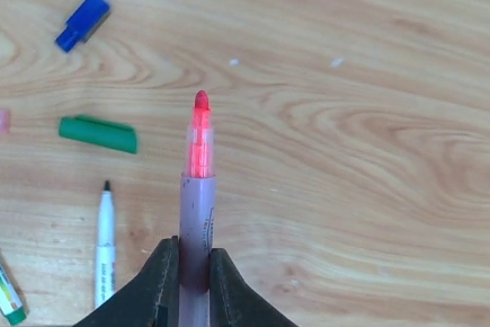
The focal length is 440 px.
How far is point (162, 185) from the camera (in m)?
0.248
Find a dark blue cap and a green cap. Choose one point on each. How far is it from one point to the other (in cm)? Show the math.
Dark blue cap: pixel (94, 10), depth ≈ 22.5 cm
Green cap: pixel (86, 129), depth ≈ 23.0 cm
Gap in the image plane ≈ 6.1 cm
Depth gap = 23.0 − 22.5 = 0.5 cm
Straight-line distance = √(gap in the image plane² + depth gap²) = √(6.1² + 0.5²) = 6.1 cm
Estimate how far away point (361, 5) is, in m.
0.268
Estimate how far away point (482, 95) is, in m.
0.286
